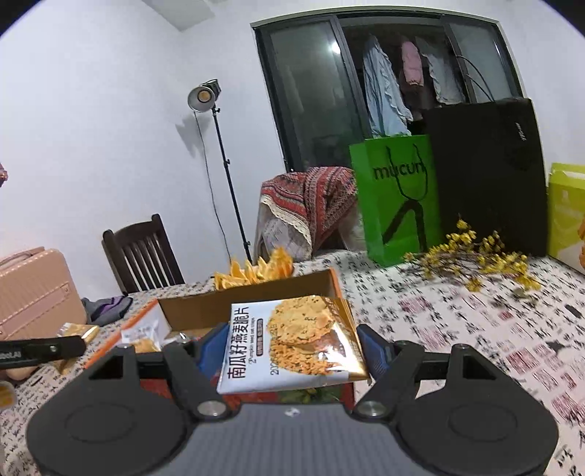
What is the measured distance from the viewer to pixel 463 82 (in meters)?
2.019

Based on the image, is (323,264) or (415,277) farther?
(323,264)

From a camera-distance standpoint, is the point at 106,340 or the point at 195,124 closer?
the point at 106,340

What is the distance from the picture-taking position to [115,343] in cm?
32.6

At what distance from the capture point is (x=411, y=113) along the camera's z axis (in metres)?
2.289

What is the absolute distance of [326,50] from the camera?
1648mm

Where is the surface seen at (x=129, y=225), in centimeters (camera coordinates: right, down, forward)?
(-72.4, -17.3, 103.9)

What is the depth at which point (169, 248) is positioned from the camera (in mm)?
1240

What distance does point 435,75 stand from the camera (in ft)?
6.693

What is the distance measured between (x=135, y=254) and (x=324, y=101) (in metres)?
1.711

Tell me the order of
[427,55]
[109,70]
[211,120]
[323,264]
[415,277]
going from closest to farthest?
1. [415,277]
2. [323,264]
3. [109,70]
4. [211,120]
5. [427,55]

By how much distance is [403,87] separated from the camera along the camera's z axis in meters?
2.127

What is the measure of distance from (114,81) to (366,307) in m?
1.465

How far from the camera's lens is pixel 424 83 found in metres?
2.155

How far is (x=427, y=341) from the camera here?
30.1 cm

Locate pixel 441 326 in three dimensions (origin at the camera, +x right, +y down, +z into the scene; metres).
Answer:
(0.198, 0.084, 0.320)

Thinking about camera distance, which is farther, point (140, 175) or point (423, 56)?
point (423, 56)

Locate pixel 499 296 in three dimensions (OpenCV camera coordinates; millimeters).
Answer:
(321, 51, 334)

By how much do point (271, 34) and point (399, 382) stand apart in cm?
244.8

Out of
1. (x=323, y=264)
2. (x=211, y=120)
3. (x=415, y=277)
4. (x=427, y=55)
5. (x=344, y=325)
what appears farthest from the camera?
(x=427, y=55)

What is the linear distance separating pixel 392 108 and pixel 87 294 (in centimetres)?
265.7

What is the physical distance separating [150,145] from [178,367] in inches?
60.80

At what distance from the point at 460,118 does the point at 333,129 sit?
164.1 cm
